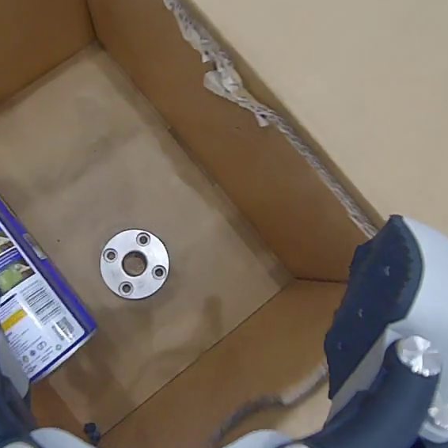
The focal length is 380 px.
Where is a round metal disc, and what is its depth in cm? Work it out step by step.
Position in the image: (133, 260)
Endpoints: (134, 229), (134, 299)
Apparent span = 299 - 229 = 70 px
Actual span: about 5.6 cm
Depth = focal length * actual span / apparent span = 380 * 5.6 / 70 = 30.4 cm
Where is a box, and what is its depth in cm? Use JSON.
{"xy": [206, 39], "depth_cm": 20.0}
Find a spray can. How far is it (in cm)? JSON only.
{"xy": [45, 323], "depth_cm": 25.6}
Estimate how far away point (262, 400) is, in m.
0.187
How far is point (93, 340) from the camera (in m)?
0.314
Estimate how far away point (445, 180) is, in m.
0.181
